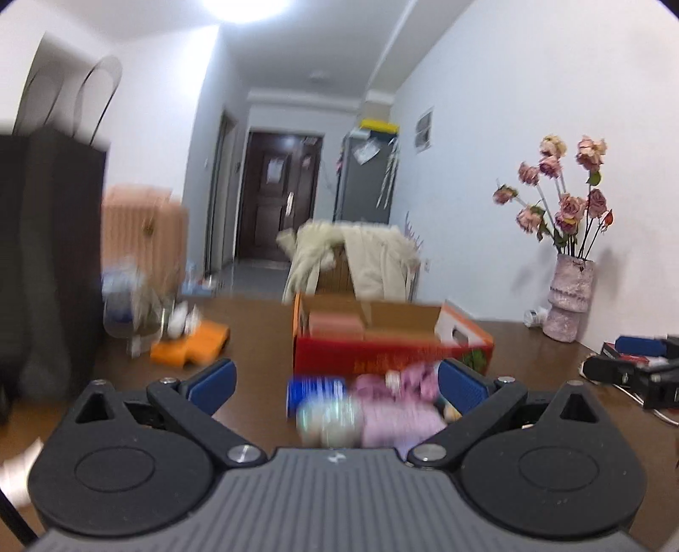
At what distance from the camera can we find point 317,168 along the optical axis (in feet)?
15.234

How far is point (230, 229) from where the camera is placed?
447.3cm

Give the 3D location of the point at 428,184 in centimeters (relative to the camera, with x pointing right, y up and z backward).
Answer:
(65.6, 71.8, -217.4)

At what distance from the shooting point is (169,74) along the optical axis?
2.186 meters

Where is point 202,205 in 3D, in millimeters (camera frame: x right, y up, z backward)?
(-1480, 840, -3143)

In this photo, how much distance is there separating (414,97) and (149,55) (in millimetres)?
2673

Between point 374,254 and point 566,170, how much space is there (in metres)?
0.833

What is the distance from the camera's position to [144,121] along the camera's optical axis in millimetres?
2273

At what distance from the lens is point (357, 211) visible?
319.3cm

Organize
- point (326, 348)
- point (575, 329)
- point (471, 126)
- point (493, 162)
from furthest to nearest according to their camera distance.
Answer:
point (471, 126) > point (493, 162) > point (575, 329) > point (326, 348)

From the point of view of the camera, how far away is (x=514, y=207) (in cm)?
113.5

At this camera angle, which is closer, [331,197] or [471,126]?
[471,126]

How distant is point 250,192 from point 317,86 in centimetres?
190.2

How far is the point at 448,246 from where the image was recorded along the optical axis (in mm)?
1777

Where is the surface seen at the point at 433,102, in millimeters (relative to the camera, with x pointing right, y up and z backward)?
(729, 1396, -2079)

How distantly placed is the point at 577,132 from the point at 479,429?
1.133m

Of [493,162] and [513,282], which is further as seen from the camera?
[493,162]

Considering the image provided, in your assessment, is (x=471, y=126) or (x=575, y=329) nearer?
(x=575, y=329)

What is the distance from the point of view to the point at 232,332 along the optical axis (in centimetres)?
56.6

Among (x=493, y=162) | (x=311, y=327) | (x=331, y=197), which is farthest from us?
(x=331, y=197)

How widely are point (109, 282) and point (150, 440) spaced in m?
0.555

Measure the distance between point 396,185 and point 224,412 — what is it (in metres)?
3.021

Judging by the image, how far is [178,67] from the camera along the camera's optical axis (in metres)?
2.184
